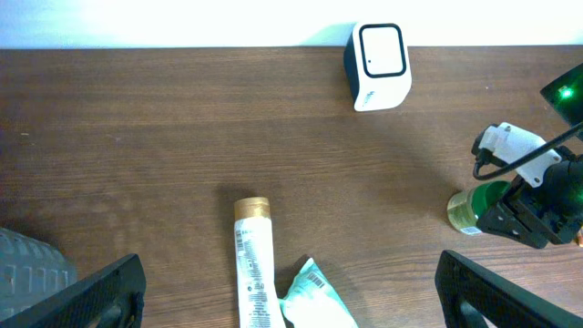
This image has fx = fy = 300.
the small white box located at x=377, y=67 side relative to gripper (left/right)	Right
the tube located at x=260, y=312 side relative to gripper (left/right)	Left
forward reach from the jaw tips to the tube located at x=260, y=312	16.4 cm
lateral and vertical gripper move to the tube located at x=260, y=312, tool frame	Left: 3.9 cm, down: 23.7 cm
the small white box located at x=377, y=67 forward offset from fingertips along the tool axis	40.7 cm
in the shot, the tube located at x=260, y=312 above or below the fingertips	Below
